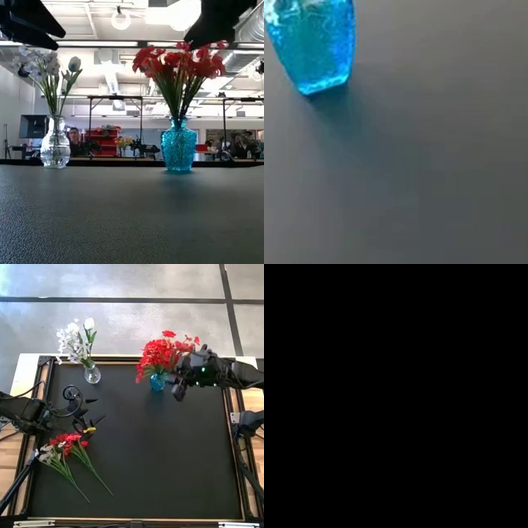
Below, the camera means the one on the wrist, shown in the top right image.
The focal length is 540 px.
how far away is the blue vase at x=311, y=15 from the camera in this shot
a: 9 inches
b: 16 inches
b
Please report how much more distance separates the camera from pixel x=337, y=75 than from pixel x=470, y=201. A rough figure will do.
3 inches
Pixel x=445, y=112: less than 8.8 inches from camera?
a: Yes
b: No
b
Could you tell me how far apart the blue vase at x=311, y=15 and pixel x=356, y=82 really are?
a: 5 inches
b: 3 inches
b
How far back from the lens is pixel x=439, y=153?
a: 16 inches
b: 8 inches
a
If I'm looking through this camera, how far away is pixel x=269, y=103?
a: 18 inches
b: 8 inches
a
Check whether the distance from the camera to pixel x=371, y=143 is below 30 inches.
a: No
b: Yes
b
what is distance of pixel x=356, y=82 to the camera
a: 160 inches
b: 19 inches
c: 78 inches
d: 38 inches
b
